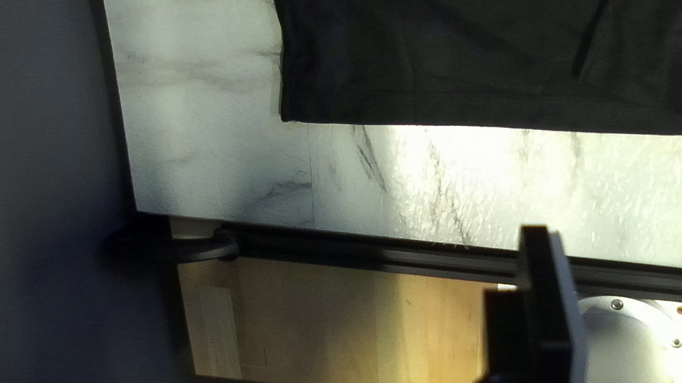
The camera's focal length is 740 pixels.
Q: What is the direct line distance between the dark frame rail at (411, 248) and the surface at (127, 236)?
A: Around 24.2 cm
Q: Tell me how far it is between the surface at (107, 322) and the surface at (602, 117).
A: Around 43.7 cm
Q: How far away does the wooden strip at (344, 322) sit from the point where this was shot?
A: Around 64.6 cm
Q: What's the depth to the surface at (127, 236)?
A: Around 65.3 cm
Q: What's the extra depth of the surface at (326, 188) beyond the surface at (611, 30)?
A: Around 11.6 cm
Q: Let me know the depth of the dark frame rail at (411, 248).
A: Around 58.6 cm
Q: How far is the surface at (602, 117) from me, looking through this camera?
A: Around 50.1 cm
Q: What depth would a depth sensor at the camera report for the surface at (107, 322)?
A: Around 65.4 cm
